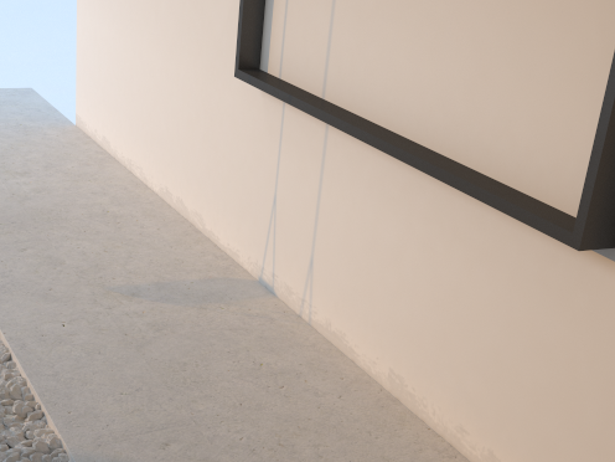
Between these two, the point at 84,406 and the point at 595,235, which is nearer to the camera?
the point at 595,235

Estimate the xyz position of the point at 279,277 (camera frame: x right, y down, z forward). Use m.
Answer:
(-0.10, 0.17, 4.17)

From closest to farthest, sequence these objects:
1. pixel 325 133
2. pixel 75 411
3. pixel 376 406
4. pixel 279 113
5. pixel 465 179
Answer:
pixel 465 179 → pixel 75 411 → pixel 376 406 → pixel 325 133 → pixel 279 113

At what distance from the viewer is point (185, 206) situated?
5.00 metres

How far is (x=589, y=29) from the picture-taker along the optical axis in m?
2.65

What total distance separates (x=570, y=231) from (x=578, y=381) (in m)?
0.39

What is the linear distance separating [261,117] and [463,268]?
138cm

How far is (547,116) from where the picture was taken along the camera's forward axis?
2776 millimetres

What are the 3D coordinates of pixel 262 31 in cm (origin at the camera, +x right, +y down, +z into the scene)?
(-17, -71, 415)

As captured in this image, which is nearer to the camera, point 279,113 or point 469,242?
point 469,242

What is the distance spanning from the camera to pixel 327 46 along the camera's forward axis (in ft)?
12.2

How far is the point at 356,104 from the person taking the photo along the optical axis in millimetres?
3576

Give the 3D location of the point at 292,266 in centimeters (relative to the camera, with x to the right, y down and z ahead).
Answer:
(-6, 13, 408)

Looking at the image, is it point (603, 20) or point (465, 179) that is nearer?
point (603, 20)

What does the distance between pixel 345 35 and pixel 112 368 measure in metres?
1.28

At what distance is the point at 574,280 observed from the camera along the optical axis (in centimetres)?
273

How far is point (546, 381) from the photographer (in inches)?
111

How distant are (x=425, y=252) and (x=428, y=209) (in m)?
0.13

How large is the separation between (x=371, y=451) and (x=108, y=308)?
1263mm

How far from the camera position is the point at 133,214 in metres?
5.01

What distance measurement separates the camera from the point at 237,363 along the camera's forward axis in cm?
359

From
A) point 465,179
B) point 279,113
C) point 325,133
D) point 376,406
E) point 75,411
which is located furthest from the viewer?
point 279,113

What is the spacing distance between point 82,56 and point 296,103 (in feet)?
9.44
